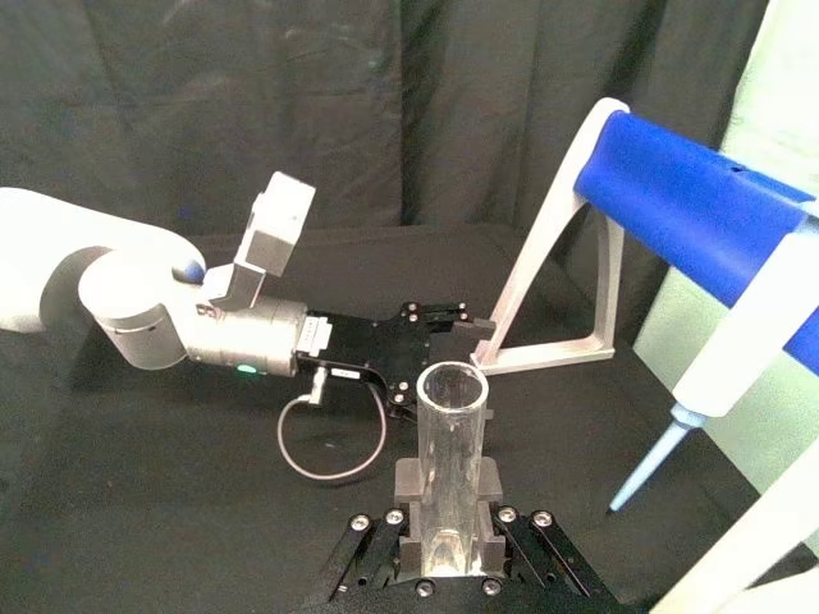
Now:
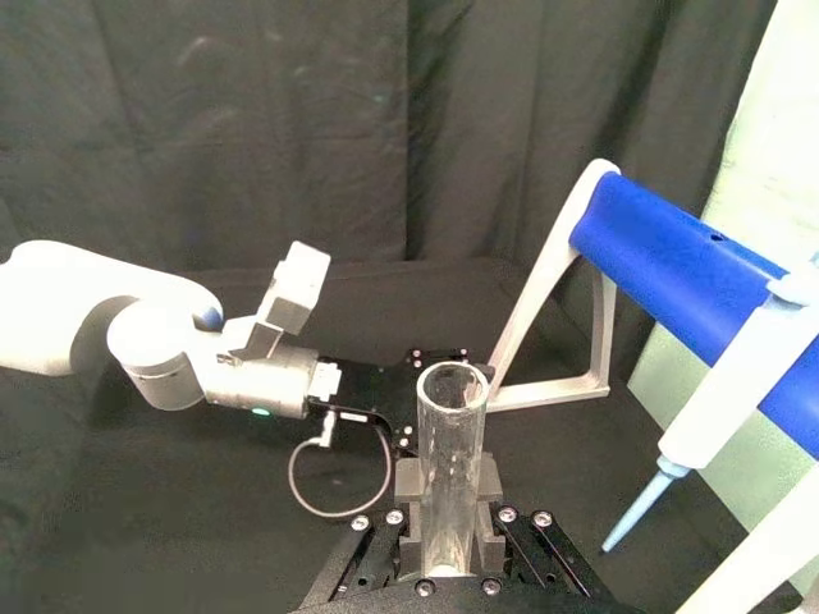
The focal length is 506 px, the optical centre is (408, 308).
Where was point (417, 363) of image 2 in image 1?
[413, 318]
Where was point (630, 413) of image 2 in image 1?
[635, 376]
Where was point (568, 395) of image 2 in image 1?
[571, 358]
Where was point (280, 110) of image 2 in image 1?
[268, 64]
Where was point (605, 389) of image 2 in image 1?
[610, 351]
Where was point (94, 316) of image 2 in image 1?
[64, 268]
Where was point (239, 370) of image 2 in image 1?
[222, 324]
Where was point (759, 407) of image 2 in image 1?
[785, 347]
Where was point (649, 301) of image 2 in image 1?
[661, 242]
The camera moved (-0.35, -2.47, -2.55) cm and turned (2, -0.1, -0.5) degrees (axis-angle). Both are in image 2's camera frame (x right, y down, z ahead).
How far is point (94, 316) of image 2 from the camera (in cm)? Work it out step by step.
Match in image 1: (64, 268)
Lens distortion: small
Without the rotation = (64, 268) rotated by (-2, 0.1, 0.5) degrees = (66, 283)
Parallax in y = 283 − 316 = -33 px
Pixels from centre = 283 − 308 = -25 px
Depth = (focal length × move down − pixels from centre × move ahead) / parallax = (506 × (-2.47) − (-25) × (-2.55)) / (-33) = (-1249.82 − 63.75) / (-33) = -1313.57 / (-33) = 39.8 cm
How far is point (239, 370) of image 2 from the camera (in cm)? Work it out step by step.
Match in image 1: (222, 324)
Lens distortion: small
Without the rotation = (222, 324) rotated by (-2, 0.1, 0.5) degrees = (222, 340)
Parallax in y = 340 − 370 = -30 px
Pixels from centre = 340 − 308 = 32 px
Depth = (focal length × move down − pixels from centre × move ahead) / parallax = (506 × (-2.47) − 32 × (-2.55)) / (-30) = (-1249.82 − (-81.6)) / (-30) = -1168.22 / (-30) = 38.9 cm
